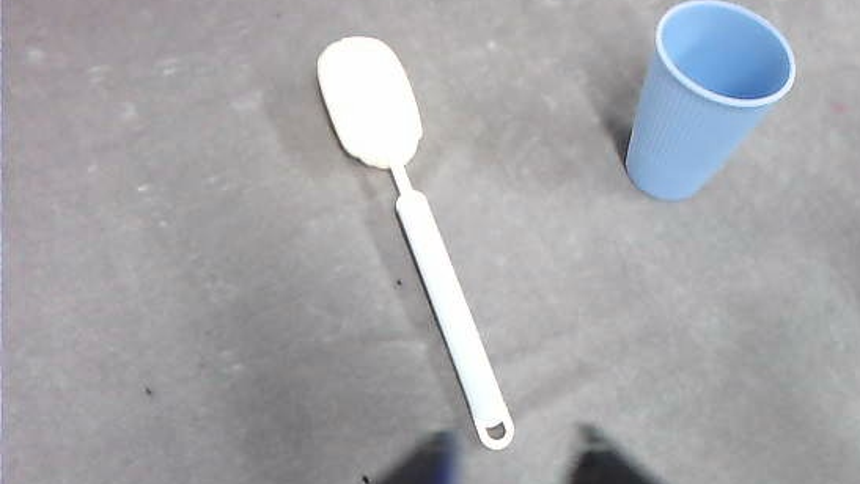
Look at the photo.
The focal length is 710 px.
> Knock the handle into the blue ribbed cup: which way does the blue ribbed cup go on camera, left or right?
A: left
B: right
B
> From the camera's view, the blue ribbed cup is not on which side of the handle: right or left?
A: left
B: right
A
